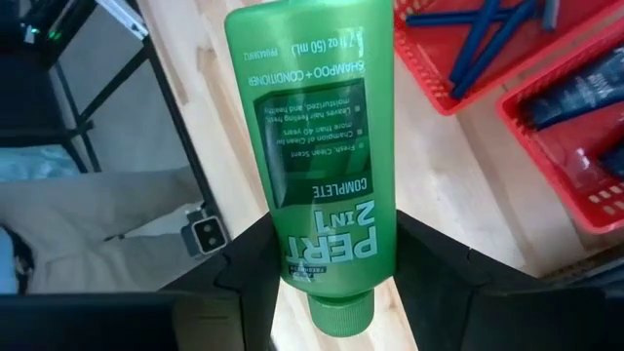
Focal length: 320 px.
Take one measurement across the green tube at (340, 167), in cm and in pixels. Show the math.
Physical size ≈ 3.5 cm
Opposite edges: (258, 169), (393, 167)
Size in the image = √((393 − 258)² + (169 − 167)²) = 135 px
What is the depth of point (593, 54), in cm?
22.6
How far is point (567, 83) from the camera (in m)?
0.233
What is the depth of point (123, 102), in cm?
171.3
